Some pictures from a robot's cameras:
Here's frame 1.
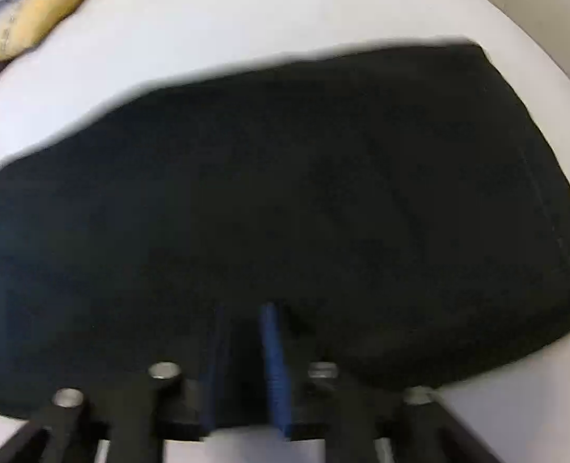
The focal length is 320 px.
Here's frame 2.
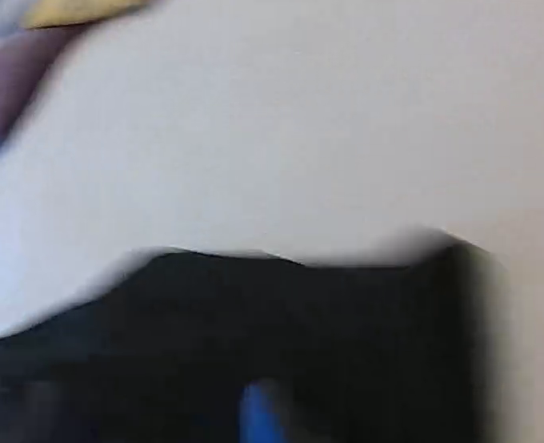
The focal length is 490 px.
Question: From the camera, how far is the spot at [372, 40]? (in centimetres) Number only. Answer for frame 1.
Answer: 20.5

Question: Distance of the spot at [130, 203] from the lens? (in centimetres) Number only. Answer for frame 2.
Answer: 38.1

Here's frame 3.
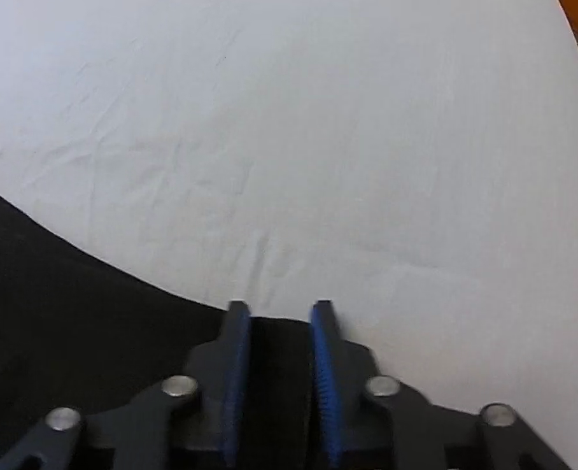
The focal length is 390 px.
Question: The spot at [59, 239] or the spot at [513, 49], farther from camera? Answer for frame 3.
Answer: spot at [513, 49]

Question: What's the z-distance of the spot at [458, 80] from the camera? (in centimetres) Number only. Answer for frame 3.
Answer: 19.9

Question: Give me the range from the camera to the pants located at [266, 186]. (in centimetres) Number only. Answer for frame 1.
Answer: 15.6

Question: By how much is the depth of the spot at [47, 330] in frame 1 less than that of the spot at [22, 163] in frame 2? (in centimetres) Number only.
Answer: 48.1

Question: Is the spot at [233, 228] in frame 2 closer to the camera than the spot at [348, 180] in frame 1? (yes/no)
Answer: no

